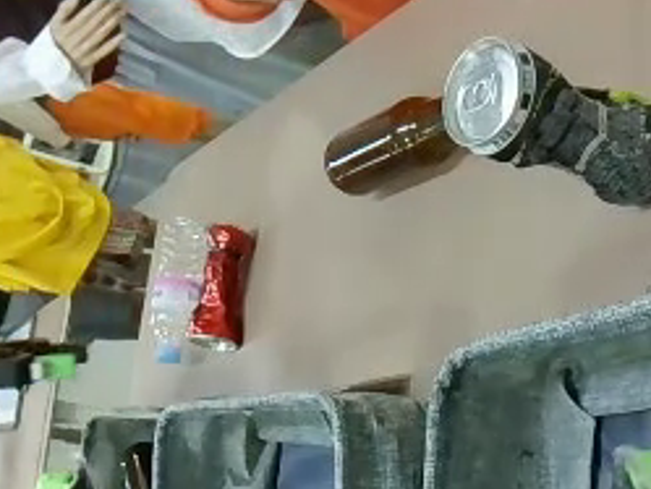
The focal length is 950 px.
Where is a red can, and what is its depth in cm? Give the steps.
Pixel: (223, 283)
Edge pixels: (214, 347), (229, 225)
Span in pixels = sqrt((229 - 214)^2 + (347 - 225)^2) = 123 px
Actual span ≈ 12.7 cm
Depth = focal length * actual span / span in pixels = 950 * 12.7 / 123 = 98.1 cm
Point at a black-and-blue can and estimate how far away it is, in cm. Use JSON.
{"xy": [566, 126], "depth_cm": 45.2}
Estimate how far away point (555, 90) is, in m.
0.439
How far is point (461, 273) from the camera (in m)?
0.653
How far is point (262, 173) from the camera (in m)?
1.012
